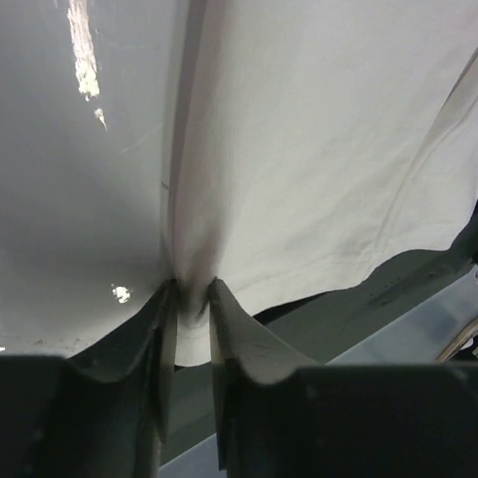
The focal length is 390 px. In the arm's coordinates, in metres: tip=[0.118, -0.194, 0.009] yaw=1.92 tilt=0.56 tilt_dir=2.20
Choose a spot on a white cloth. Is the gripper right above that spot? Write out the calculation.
White cloth: at (334, 158)
Going straight down, the gripper lands at: (188, 287)
Gap right in the image ≈ 0.066 m
Gap up in the image ≈ 0.036 m
Image right, in the arm's axes = (cos(yaw), sin(yaw)) = (cos(1.92), sin(1.92)) = (-0.342, 0.940)
Image up, in the arm's axes = (-sin(yaw), cos(yaw)) = (-0.940, -0.342)
Move = gap right × image right + gap up × image up = 0.066 × (-0.342, 0.940) + 0.036 × (-0.940, -0.342) = (-0.056, 0.050) m
Goal = tip + move = (0.118, -0.194) + (-0.056, 0.050) = (0.062, -0.144) m
Distance to move = √((-0.056)² + 0.050²) = 0.075 m
Lined up (within 0.02 m)? 0.075 ≥ 0.02, so no
